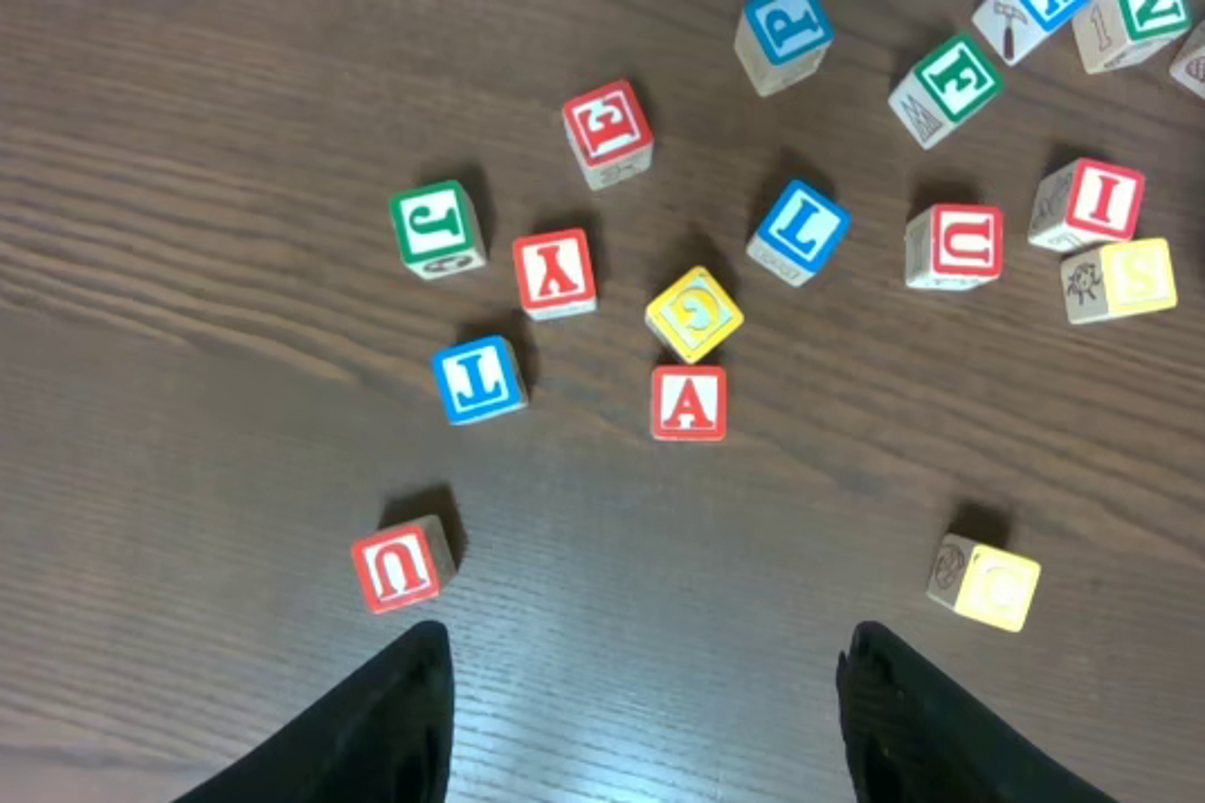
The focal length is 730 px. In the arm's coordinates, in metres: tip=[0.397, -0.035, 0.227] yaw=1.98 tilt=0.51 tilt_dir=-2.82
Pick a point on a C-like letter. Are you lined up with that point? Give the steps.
C-like letter: pixel (952, 244)
Where the gripper would land: (612, 504)
Error right in the picture ≈ 0.140 m
Error up in the picture ≈ 0.112 m
Picture right, in the arm's axes = (cos(yaw), sin(yaw)) = (cos(1.98), sin(1.98)) = (-0.398, 0.917)
Picture up, in the arm's axes = (-sin(yaw), cos(yaw)) = (-0.917, -0.398)
Move = error right × picture right + error up × picture up = 0.140 × (-0.398, 0.917) + 0.112 × (-0.917, -0.398) = (-0.158, 0.084) m
Target = tip + move = (0.397, -0.035) + (-0.158, 0.084) = (0.239, 0.049) m
Length of the move = √((-0.158)² + 0.084²) = 0.179 m
Lined up (within 0.02 m)? 0.179 ≥ 0.02, so no
